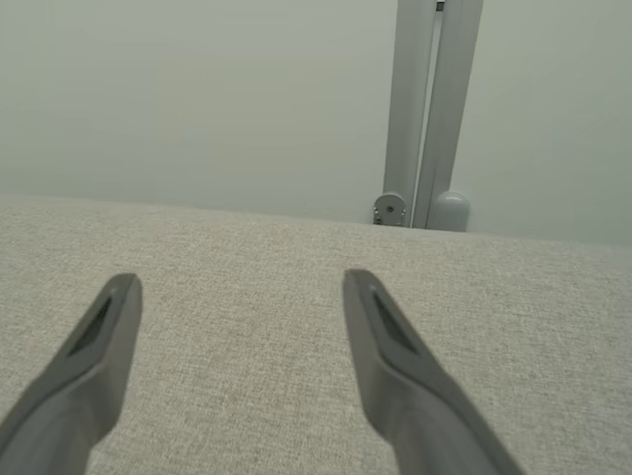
### Give me the range from the camera to the upright grey metal post at (454,56). No need to be exact.
21 inches.

### How far away from the viewer does the surface at (155,307) sit? No need to be exact.
10 inches.

### Work out how far the surface at (445,334) is from the camera's viewpoint. No need to be exact.
9 inches.

### Which is closer to where the photo was taken from, the surface at (522,247) or the surface at (444,464)?
The surface at (444,464).

### How far from the camera would you say the surface at (143,39) is? No need to be exact.
22 inches.

### What distance separates the surface at (395,37) from the camera? No need to be exact.
21 inches.

### Give me the depth of the surface at (259,34). No need to be exact.
21 inches.

### Please give distance of the surface at (522,247) from the surface at (395,37). No need to be exact.
12 inches.

